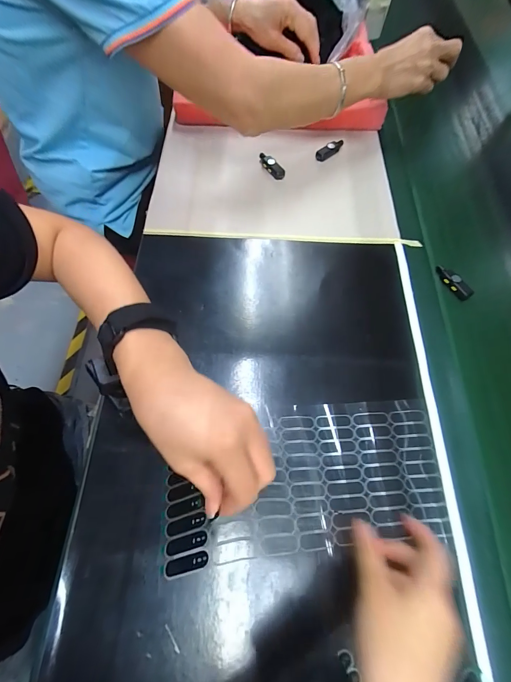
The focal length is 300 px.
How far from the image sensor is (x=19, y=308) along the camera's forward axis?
3.991 ft

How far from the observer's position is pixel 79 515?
0.283 metres

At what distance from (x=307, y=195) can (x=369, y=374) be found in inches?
12.07

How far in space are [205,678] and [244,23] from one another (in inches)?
34.04

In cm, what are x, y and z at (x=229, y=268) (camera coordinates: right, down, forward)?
(-3.5, -9.8, 40.8)

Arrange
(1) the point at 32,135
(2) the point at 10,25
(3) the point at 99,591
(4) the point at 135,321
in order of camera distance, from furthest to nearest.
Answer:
(1) the point at 32,135
(2) the point at 10,25
(3) the point at 99,591
(4) the point at 135,321

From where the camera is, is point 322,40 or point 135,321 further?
point 322,40

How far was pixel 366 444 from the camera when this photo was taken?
311 millimetres

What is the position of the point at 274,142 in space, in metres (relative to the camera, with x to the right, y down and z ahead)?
(0.032, -0.334, 0.509)

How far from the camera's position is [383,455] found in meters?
0.308

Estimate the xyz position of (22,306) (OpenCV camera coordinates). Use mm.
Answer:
(-940, -138, 1217)

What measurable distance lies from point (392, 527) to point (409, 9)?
1009 mm

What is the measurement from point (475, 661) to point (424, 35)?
73.0cm

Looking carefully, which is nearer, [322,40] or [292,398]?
[292,398]

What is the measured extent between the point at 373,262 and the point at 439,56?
1.035ft

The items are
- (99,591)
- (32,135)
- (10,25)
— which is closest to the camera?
(99,591)

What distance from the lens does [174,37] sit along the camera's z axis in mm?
325

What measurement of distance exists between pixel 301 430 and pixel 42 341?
4.319 ft

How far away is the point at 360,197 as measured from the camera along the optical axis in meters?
0.468

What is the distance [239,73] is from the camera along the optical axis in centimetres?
34.8

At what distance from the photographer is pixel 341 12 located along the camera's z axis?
533 mm

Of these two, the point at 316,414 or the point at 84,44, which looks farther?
the point at 84,44

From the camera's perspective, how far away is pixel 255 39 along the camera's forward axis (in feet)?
1.811
